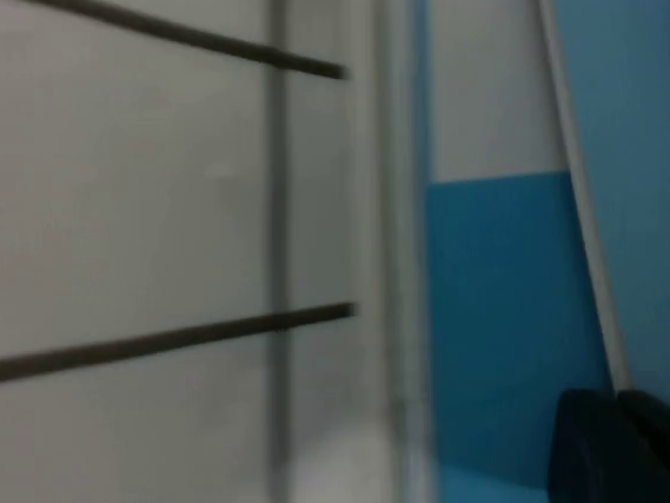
**For this image, is the blue cover at (499, 305) less than 6 centimeters away from the camera? Write 1 for yes and 0 for no.**
0

**distance from the point at (621, 302) to the blue cover at (499, 305)? Round it.**
2 centimeters

**Range to the point at (604, 474)? Round it.**
8 centimeters

